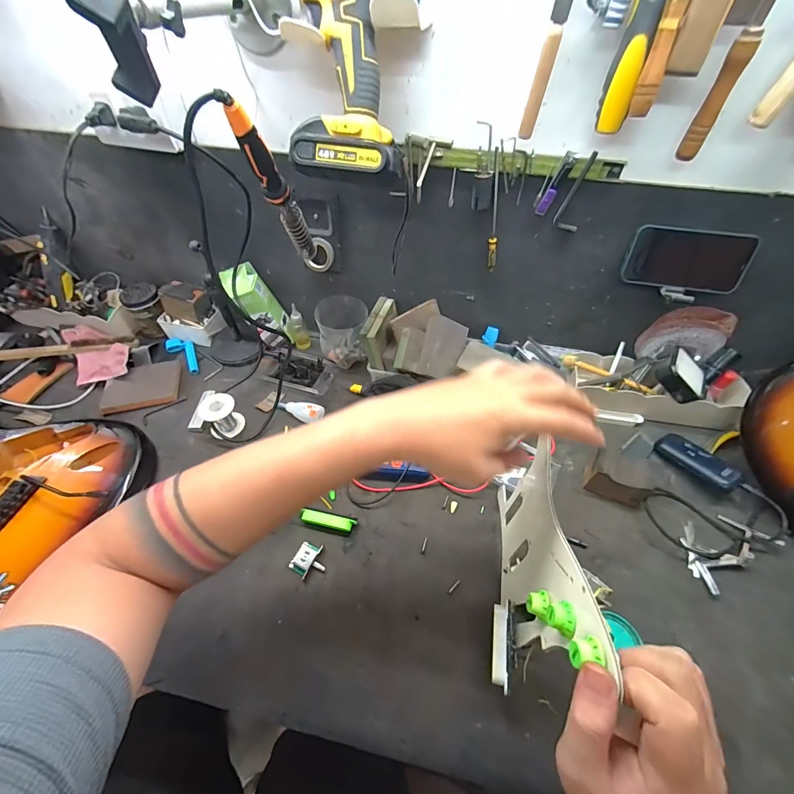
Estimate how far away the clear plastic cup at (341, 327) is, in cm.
67.1
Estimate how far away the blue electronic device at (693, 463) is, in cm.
54.2
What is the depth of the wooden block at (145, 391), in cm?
64.5
